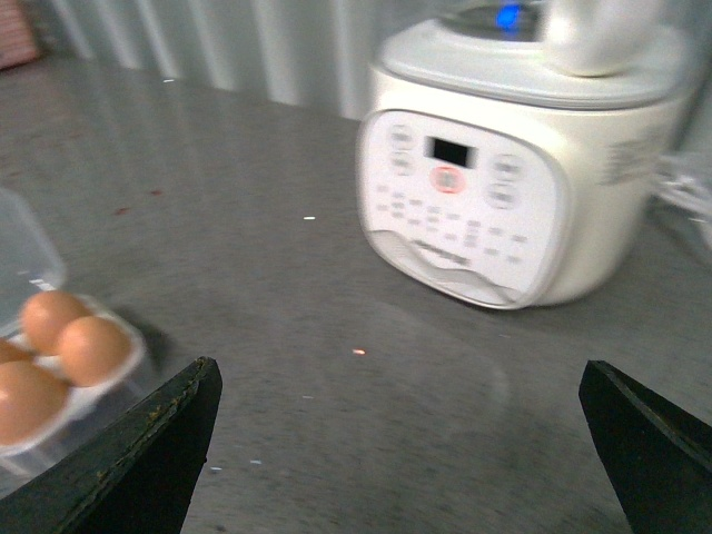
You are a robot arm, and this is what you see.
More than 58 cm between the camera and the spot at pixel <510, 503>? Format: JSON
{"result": false}
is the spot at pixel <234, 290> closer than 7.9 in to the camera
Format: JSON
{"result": false}
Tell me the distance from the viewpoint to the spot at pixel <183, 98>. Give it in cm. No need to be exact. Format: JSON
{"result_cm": 79}
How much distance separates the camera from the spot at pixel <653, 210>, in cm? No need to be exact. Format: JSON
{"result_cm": 44}
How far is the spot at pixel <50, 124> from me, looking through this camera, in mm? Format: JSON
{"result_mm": 729}
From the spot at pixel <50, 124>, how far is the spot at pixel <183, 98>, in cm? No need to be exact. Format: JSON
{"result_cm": 22}
